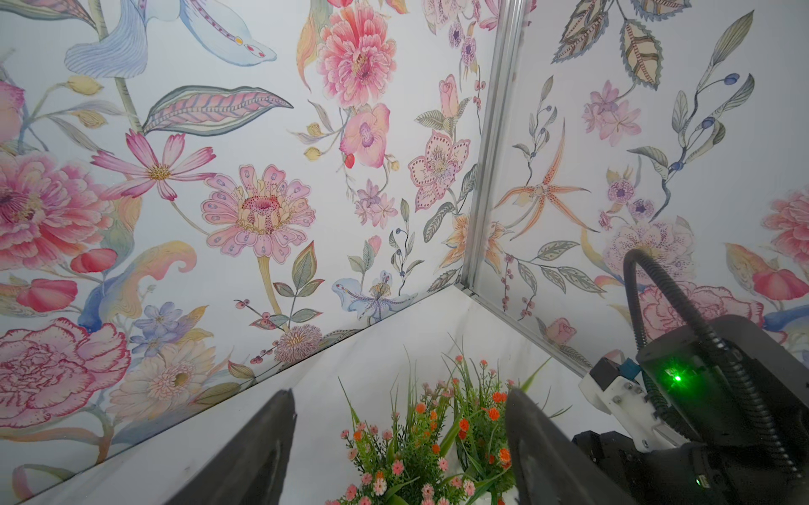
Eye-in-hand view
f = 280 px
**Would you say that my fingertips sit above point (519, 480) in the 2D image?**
yes

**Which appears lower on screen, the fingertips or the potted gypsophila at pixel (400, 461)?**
the potted gypsophila at pixel (400, 461)

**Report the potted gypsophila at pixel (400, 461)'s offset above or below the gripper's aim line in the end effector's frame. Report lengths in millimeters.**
down 190 mm

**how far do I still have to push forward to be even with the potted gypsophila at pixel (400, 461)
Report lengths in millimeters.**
84 mm

